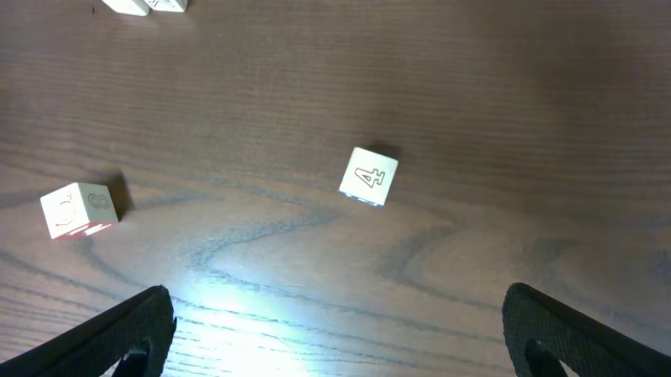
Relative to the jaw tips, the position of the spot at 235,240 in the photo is higher.
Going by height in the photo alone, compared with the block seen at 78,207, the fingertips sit lower.
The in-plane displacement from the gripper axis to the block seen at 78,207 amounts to 17.5cm to the left and 3.8cm down.
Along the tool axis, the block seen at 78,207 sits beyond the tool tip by 13.1cm.
